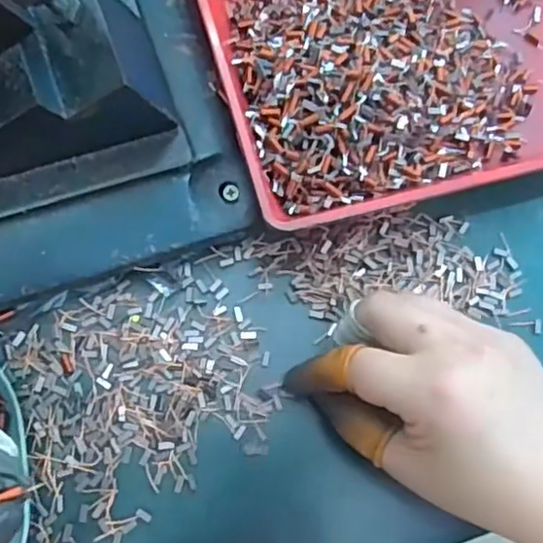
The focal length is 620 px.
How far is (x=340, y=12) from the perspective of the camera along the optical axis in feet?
1.126

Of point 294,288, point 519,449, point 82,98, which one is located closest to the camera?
point 519,449

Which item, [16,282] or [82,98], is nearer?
[82,98]

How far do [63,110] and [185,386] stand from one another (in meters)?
0.135

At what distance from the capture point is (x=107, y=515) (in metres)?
0.280

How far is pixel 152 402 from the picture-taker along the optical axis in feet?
0.968

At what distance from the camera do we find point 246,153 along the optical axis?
303mm

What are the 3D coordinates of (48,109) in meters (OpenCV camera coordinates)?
(-0.088, -0.063, 0.249)

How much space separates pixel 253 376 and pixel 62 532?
0.114 meters

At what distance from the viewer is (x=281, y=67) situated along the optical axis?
320mm

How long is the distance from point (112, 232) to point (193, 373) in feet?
0.255

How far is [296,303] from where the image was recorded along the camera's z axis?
12.46 inches

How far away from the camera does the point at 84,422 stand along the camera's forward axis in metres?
0.290

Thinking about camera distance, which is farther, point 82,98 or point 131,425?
point 131,425

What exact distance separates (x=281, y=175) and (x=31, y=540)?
0.677ft

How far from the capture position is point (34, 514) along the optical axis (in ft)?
0.902

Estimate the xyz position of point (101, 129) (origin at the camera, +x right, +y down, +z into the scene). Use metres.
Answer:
(-0.075, -0.061, 0.277)

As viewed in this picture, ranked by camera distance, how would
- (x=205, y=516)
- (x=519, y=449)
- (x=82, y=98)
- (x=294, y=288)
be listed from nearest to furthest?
(x=519, y=449) → (x=82, y=98) → (x=205, y=516) → (x=294, y=288)

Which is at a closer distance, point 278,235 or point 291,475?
point 291,475

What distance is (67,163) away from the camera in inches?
11.45

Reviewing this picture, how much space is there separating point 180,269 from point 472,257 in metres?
0.154

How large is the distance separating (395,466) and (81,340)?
0.526ft

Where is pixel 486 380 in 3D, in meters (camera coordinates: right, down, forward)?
(0.083, 0.043, 0.237)
